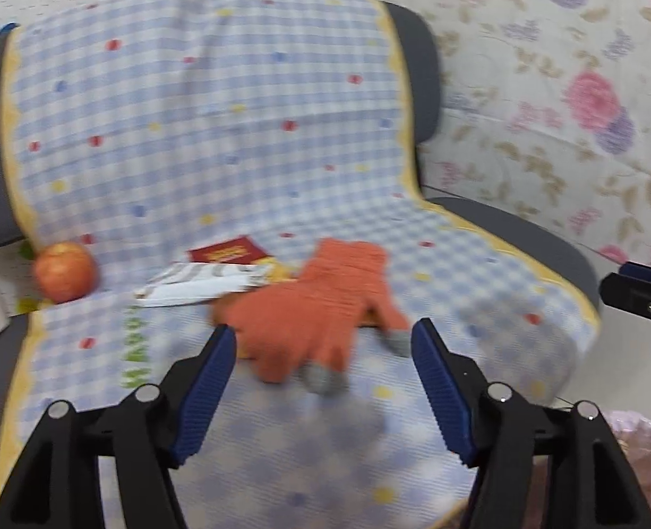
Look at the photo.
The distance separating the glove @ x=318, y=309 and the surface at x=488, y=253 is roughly 24.8 centimetres.
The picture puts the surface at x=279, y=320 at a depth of 22.1 centimetres.
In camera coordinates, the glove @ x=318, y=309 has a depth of 23.6 centimetres.
